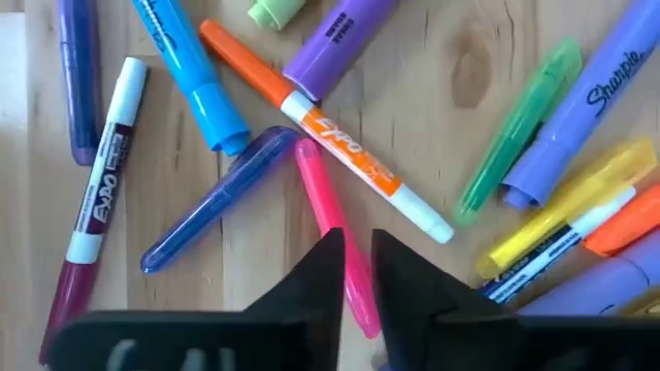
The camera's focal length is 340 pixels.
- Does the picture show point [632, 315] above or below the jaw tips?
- Below.
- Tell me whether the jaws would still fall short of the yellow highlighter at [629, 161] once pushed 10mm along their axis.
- Yes.
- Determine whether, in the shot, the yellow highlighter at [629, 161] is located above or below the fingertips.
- Above.
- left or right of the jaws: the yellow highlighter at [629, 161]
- Right.
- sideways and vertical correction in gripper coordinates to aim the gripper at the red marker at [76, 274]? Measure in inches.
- 4.6in to the left, 1.0in down.
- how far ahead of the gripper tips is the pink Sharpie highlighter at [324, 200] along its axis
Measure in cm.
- 3.2cm.
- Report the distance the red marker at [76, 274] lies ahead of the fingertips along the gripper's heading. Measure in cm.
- 2.1cm.
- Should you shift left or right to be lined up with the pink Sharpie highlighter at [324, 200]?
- Left.
